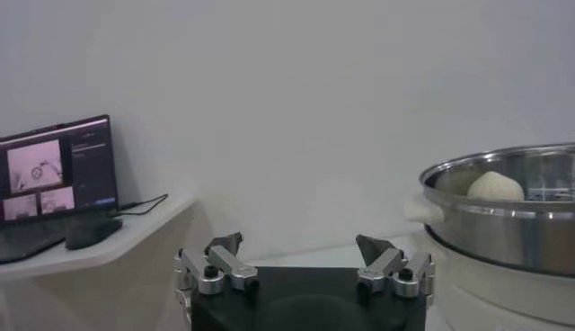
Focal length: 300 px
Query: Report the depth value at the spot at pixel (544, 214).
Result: 27.7 cm, roughly.
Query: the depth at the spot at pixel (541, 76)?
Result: Approximately 66.6 cm.
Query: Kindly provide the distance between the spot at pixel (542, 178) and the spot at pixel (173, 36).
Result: My estimate is 82.7 cm.
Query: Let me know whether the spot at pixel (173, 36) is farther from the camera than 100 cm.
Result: No.
